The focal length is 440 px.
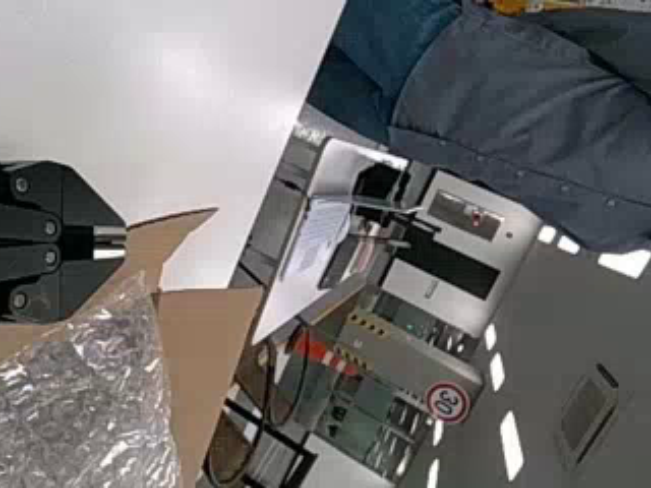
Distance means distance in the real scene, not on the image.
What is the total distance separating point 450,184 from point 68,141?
985.8 cm

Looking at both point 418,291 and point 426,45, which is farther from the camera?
point 418,291

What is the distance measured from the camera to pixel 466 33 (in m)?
0.849

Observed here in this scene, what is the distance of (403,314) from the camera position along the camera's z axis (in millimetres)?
9888

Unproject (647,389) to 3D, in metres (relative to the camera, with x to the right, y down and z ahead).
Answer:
(2.273, 1.030, 3.214)

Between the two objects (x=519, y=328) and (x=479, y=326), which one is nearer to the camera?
(x=519, y=328)

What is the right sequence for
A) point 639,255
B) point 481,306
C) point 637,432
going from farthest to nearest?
point 481,306 → point 639,255 → point 637,432

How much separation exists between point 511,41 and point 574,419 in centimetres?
413.3

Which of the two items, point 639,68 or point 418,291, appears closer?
point 639,68

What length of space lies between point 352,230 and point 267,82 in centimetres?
119.7

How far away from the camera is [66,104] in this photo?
25.4 centimetres

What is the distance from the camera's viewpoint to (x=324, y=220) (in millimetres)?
1244

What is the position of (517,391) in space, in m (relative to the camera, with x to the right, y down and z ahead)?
(2.441, 1.883, 5.726)

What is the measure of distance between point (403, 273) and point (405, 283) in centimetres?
23.3

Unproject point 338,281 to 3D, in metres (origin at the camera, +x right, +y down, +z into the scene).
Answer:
(0.053, 0.158, 1.855)

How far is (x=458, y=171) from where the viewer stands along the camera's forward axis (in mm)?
1012

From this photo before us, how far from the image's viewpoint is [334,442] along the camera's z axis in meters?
8.745

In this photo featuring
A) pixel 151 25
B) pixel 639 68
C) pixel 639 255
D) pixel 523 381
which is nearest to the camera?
pixel 151 25

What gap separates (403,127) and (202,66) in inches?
26.93

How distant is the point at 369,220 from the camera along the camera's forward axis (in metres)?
1.585

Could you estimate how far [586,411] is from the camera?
3.856m

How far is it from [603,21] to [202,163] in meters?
0.829

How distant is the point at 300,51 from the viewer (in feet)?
1.574
